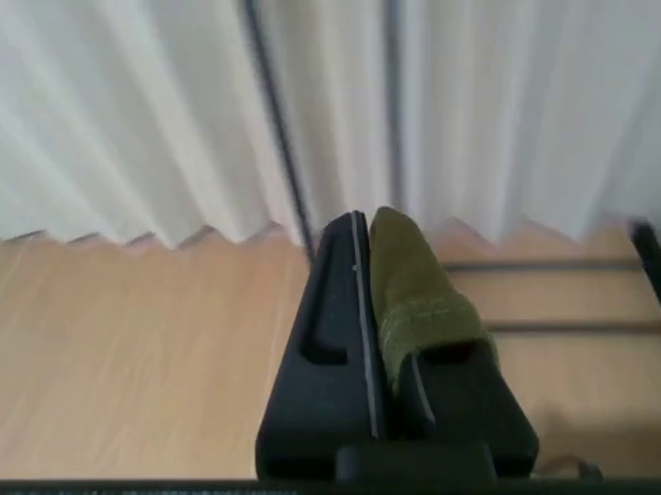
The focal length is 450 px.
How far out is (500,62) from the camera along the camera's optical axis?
76.5cm

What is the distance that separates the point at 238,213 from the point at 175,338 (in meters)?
0.345

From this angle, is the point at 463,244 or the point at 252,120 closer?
the point at 252,120

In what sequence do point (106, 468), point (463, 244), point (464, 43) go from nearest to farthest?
point (464, 43) → point (106, 468) → point (463, 244)

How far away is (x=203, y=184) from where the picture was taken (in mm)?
1073

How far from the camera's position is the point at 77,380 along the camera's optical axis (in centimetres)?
107.9

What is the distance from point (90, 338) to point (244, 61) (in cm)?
80.2

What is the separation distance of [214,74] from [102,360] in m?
0.735

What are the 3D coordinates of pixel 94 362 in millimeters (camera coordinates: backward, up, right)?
(-1100, -281, -576)

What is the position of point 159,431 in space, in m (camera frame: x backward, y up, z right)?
(-0.963, -0.393, -0.366)

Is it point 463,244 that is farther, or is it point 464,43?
point 463,244

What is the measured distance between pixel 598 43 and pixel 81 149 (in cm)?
106.4

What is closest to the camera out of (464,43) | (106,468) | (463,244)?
(464,43)

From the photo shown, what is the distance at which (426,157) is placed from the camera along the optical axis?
932 millimetres

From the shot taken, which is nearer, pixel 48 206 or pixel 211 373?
pixel 211 373

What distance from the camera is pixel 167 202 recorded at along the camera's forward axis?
114.1 cm

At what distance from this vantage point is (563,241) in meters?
1.074

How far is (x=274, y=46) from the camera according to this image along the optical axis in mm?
773

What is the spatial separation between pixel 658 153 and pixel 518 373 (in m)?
0.541

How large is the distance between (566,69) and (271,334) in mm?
818

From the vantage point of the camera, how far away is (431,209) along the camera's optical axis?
106.0cm

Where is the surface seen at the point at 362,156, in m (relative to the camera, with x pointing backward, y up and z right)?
(-0.940, 0.193, 0.069)

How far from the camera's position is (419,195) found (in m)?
1.006
